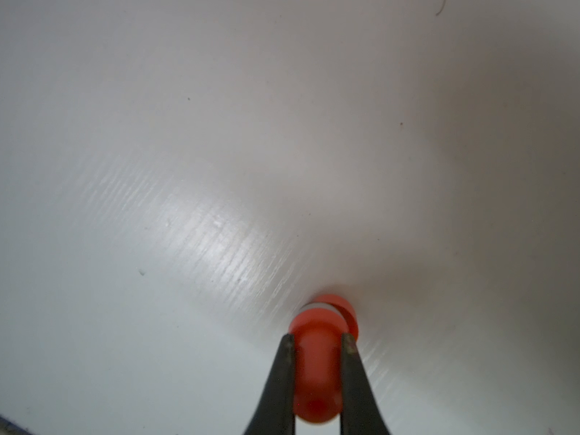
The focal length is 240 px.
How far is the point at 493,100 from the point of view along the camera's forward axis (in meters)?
0.10

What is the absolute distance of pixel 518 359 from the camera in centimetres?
11.6

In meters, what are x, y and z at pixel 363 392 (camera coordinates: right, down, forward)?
(0.019, 0.041, 0.060)

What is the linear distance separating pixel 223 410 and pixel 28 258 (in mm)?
110

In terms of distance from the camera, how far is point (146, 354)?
0.410 feet

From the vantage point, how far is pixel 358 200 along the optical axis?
0.11 metres

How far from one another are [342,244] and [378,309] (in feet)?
0.12

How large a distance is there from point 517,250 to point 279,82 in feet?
0.45

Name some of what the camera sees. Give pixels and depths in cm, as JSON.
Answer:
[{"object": "red stamp", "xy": [316, 376], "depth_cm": 7.3}]

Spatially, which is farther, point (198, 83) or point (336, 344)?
point (198, 83)

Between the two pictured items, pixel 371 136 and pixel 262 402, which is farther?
pixel 371 136

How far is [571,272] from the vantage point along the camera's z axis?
10.9 centimetres

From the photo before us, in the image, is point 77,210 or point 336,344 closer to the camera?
point 336,344

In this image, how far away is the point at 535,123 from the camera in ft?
0.33

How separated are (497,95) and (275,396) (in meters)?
0.14

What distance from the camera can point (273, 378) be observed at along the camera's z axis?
70 millimetres

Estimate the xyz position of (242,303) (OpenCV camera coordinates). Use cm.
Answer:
(-2.2, 3.8, 11.9)

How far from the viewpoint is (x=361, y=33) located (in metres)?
0.10
